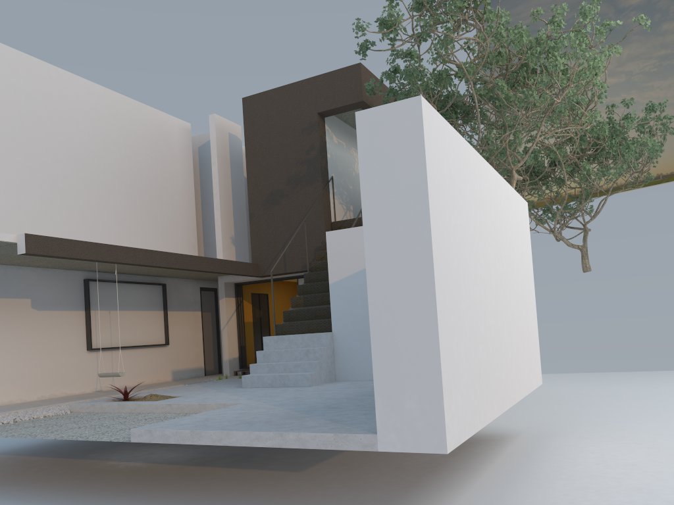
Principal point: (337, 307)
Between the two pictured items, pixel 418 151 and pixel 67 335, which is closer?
pixel 418 151

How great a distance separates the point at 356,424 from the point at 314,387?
3.39 metres

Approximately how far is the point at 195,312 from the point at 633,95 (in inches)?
618

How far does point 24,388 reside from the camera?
927 centimetres

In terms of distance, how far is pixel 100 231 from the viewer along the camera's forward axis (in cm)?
1085

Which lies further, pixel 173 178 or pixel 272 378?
pixel 173 178

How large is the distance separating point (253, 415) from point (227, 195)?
860 centimetres

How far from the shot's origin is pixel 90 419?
6.87 meters

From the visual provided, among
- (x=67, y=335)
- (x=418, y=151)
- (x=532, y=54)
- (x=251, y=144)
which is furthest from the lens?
(x=251, y=144)

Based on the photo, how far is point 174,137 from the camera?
506 inches

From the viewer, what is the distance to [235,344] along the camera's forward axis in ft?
42.2

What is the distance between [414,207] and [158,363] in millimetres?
9217

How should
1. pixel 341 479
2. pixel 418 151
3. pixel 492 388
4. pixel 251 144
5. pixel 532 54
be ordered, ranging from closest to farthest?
pixel 418 151 < pixel 492 388 < pixel 341 479 < pixel 532 54 < pixel 251 144

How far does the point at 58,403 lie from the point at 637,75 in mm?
19336

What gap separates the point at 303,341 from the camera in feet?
28.6

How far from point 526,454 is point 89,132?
9.37 m

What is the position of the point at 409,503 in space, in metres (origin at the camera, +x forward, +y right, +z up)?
(4.87, 0.60, -1.65)

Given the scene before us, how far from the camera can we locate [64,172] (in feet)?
33.6

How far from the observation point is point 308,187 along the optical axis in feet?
37.3

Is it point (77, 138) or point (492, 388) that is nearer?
point (492, 388)

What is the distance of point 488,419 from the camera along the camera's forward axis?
476 cm

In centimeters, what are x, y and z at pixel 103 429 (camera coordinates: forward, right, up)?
(590, -238, -124)

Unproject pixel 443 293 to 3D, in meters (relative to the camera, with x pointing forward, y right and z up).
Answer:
(3.93, 0.72, 0.09)
